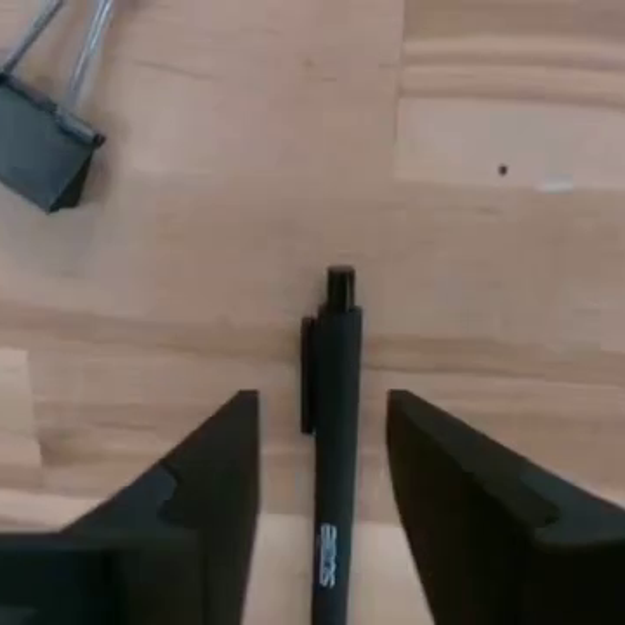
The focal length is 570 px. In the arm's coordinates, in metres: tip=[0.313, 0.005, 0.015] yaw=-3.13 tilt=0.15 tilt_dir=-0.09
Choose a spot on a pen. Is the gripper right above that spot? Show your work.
Pen: pixel (334, 441)
Going straight down, the gripper lands at: (338, 363)
Error right in the image ~ 0.000 m
Error up in the image ~ -0.020 m
Image right, in the arm's axes = (cos(yaw), sin(yaw)) = (cos(-3.13), sin(-3.13)) = (-1.000, -0.012)
Image up, in the arm's axes = (-sin(yaw), cos(yaw)) = (0.012, -1.000)
Move = error right * image right + error up * image up = 0.000 * (-1.000, -0.012) + (-0.020) * (0.012, -1.000) = (0.000, 0.020) m
Goal = tip + move = (0.313, 0.005) + (0.000, 0.020) = (0.313, 0.025) m
Length of the move = sqrt(0.000**2 + 0.020**2) = 0.02000 m
Lined up (within 0.02 m)? 0.02000 >= 0.02, so no
